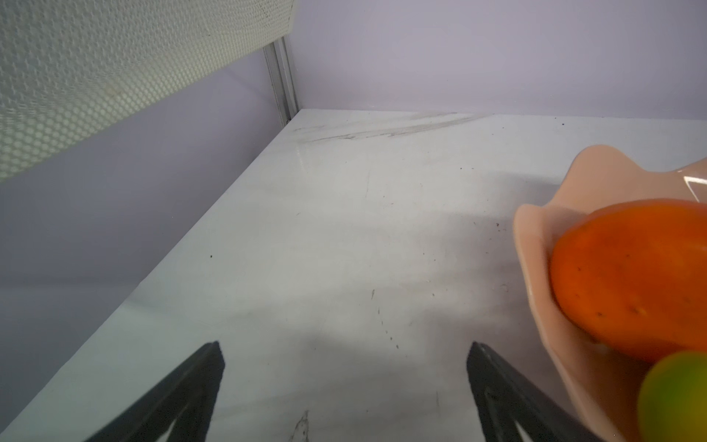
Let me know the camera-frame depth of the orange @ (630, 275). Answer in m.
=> It's roughly 0.110 m from the lens.
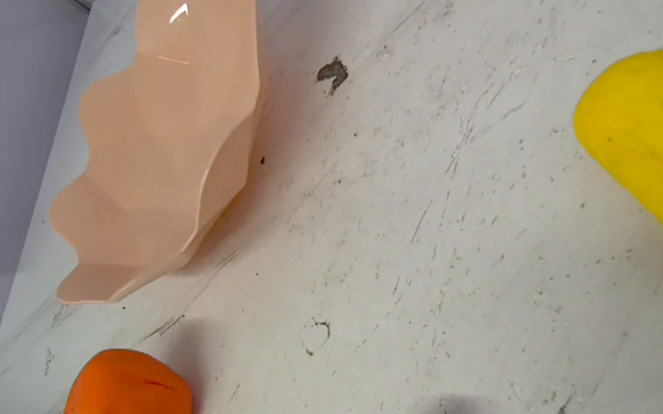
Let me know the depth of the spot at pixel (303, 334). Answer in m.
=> It's roughly 0.327 m from the lens.
